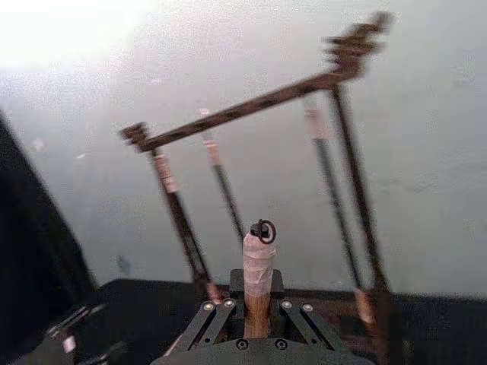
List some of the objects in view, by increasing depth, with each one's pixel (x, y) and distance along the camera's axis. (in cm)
- black stick: [348, 138]; 25.6 cm
- black stick: [319, 139]; 26.0 cm
- black stick: [220, 172]; 33.5 cm
- black stick: [202, 278]; 42.6 cm

